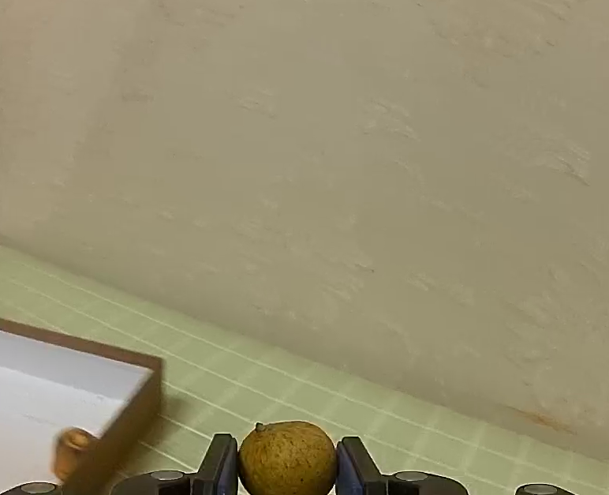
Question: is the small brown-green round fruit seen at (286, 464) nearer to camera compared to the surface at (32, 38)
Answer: yes

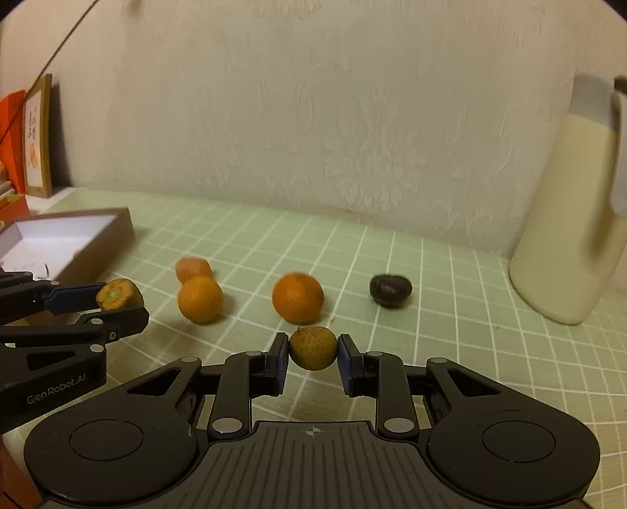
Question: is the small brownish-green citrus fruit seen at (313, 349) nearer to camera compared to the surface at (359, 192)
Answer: yes

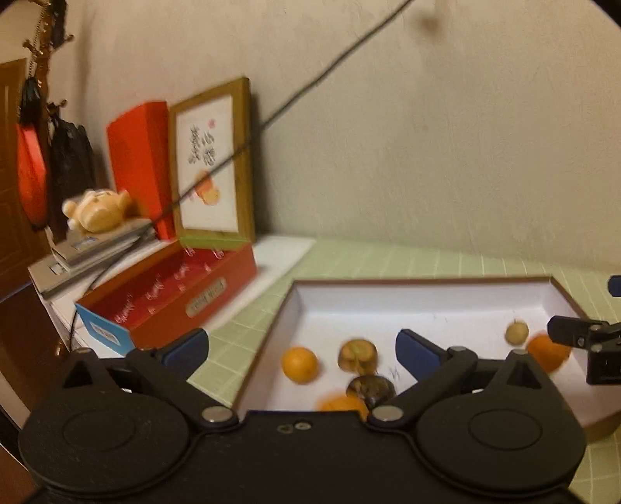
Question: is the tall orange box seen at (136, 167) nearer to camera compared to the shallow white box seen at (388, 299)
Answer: no

